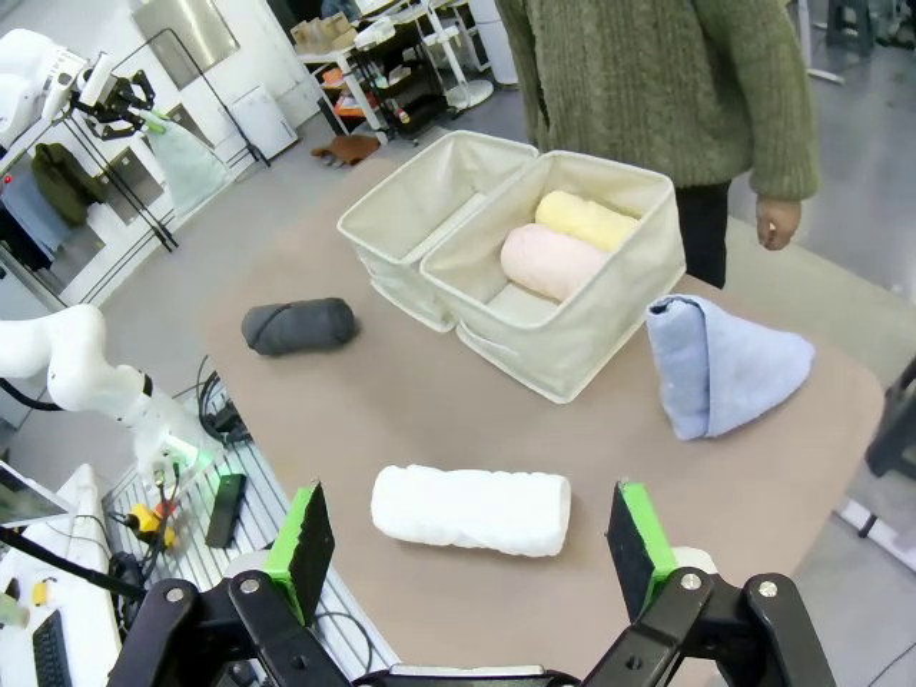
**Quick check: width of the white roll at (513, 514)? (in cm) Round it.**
8 centimetres

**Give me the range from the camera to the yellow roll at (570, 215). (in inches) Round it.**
27 inches

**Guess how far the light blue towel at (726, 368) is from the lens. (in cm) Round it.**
44 centimetres

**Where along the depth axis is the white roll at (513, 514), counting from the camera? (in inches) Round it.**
19 inches

